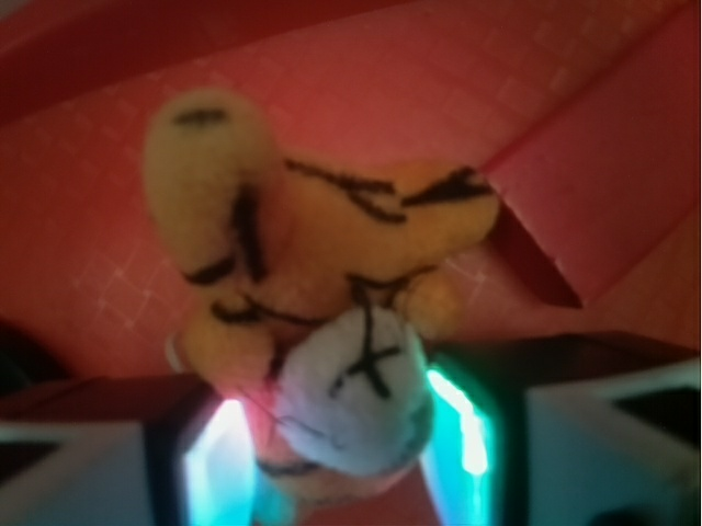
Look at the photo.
Prompt: Depth reading at the red block at (592, 186) (mm)? Answer in a sentence.
Response: In camera coordinates, the red block at (592, 186) has a depth of 59 mm.

Prompt: Say the depth of the spot at (147, 38). Answer in mm. Answer in a sentence.
Response: The spot at (147, 38) appears at a camera distance of 74 mm.

Prompt: Say the depth of the spot at (587, 41). Answer in mm. Answer in a sentence.
Response: The camera sees the spot at (587, 41) at a depth of 71 mm.

Prompt: How far into the scene is the spot at (124, 128), counting from the camera (mm)? Answer in a sentence.
Response: The spot at (124, 128) appears at a camera distance of 80 mm.

Prompt: Tell me if the spot at (502, 107) is nearer to the camera than 98 mm.
Response: Yes

Prompt: Determine the distance from the spot at (147, 38) to the red block at (592, 186). Answer in mm. Answer in a sentence.
Response: Measured in 3D, the distance from the spot at (147, 38) to the red block at (592, 186) is 93 mm.

